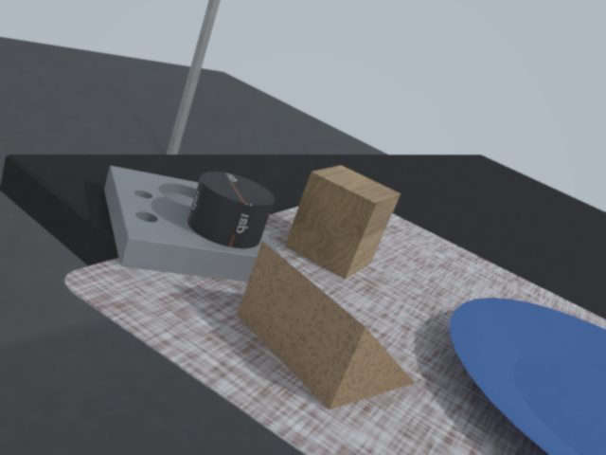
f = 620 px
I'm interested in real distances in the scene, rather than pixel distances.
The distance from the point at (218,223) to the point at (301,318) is 0.090 metres.
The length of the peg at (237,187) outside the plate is 0.029 metres.
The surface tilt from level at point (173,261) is 90°.
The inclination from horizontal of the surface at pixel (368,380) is 90°.
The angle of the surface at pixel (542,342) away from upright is 70°.
